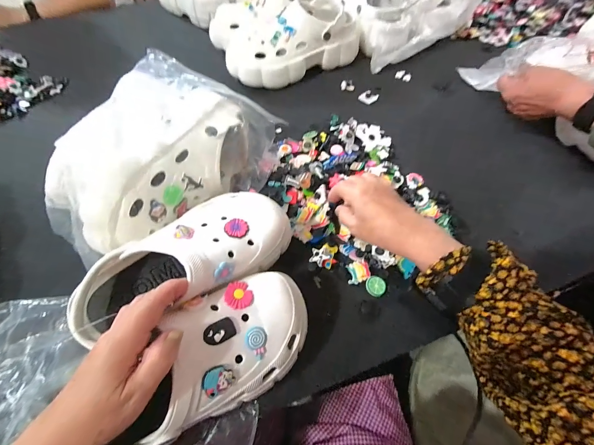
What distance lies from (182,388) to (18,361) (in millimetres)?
251

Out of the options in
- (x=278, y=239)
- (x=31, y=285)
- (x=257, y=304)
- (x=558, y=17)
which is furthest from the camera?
(x=558, y=17)

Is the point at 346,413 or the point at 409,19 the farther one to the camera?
the point at 409,19

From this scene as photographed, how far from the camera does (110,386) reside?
0.19m

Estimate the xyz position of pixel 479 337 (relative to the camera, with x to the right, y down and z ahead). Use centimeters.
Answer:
(17.5, 11.0, 26.9)

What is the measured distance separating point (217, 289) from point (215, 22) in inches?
23.01

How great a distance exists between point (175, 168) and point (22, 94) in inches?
18.81

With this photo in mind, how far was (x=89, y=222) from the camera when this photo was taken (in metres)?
0.32

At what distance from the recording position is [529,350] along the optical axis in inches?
9.95

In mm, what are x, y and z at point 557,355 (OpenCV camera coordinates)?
(222, 113, 239)

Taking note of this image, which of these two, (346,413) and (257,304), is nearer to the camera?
(257,304)

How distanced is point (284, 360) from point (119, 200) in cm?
25.1

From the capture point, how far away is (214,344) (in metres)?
0.25

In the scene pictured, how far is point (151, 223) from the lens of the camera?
13.44 inches

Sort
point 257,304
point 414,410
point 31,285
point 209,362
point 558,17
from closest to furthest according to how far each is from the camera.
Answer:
point 209,362 < point 257,304 < point 31,285 < point 414,410 < point 558,17

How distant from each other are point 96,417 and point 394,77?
69.7 centimetres

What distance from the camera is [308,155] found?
0.47m

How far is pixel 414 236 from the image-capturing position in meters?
0.30

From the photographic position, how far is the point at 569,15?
717 mm

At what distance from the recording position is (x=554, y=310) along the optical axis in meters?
0.25

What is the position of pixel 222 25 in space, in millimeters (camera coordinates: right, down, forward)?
(-156, -413, 590)

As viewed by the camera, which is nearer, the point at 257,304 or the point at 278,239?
the point at 257,304

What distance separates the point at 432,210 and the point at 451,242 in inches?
5.62
